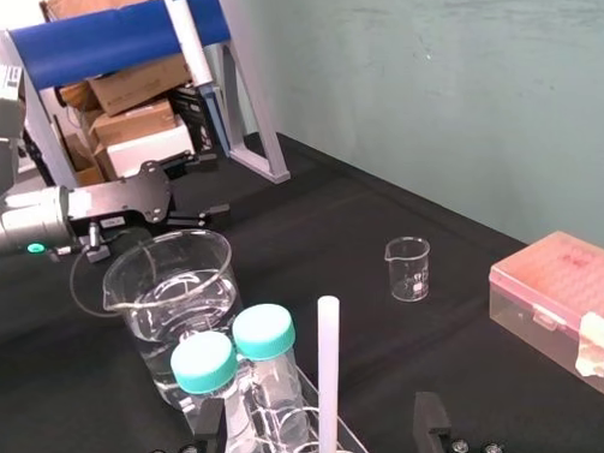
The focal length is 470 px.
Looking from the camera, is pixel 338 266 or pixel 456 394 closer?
pixel 456 394

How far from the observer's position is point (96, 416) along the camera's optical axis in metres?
0.381

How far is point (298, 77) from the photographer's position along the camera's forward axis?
1.316 m

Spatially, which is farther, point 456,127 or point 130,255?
point 456,127

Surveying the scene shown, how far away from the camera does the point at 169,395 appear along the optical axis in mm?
366

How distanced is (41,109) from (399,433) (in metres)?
0.497

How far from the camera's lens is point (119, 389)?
1.321 feet

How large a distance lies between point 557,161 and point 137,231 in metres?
0.640

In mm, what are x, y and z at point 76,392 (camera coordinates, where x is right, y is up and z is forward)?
(-200, -147, 408)

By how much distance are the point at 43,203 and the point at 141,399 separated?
19.9cm

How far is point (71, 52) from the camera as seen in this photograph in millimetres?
556

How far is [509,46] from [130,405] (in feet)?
2.349

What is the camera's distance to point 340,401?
0.361 meters

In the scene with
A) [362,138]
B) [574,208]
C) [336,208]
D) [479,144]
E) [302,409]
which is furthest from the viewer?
[362,138]

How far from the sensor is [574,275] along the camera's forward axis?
1.181 ft

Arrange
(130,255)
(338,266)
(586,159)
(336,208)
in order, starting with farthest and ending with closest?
(586,159)
(336,208)
(338,266)
(130,255)

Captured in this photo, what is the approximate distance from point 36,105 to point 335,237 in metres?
0.370

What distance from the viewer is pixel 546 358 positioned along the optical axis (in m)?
0.363

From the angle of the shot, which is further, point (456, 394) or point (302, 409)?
point (456, 394)

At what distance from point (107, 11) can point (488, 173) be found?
66.8 cm

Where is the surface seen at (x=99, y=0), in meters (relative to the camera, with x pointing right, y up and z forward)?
(-0.692, 0.769, 1.615)

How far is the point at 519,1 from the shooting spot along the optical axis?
694 millimetres

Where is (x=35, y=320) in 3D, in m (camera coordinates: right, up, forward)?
(-0.296, -0.104, 0.512)
